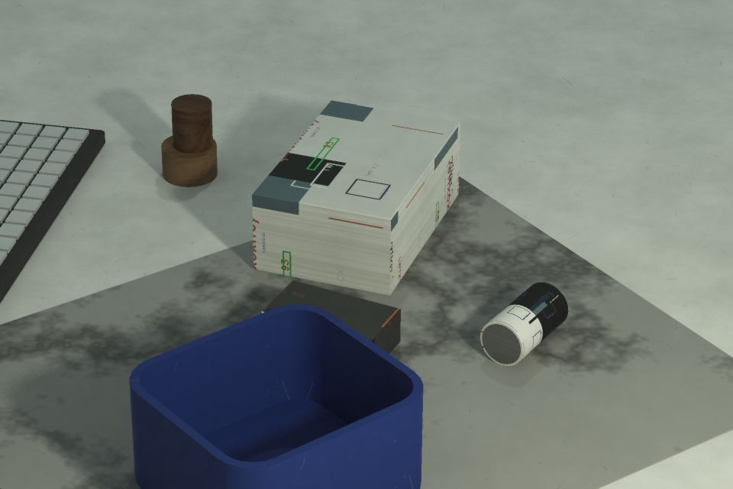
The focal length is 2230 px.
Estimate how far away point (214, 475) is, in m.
1.278
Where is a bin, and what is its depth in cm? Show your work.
Pixel: (277, 409)
Edges: (130, 396), (422, 396)
Span in pixels = 422 − 130 = 292 px
Real span ≈ 17.4 cm
Depth = focal length × real span / span in pixels = 2230 × 17.4 / 292 = 132.9 cm
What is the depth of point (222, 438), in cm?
140.2
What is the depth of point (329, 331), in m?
1.399
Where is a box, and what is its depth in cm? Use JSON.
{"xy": [356, 197], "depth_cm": 155.0}
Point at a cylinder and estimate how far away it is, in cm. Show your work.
Pixel: (188, 166)
Edges: (162, 161), (216, 161)
Span in pixels = 216 − 162 = 54 px
Real span ≈ 4.1 cm
Depth = focal length × real span / span in pixels = 2230 × 4.1 / 54 = 169.3 cm
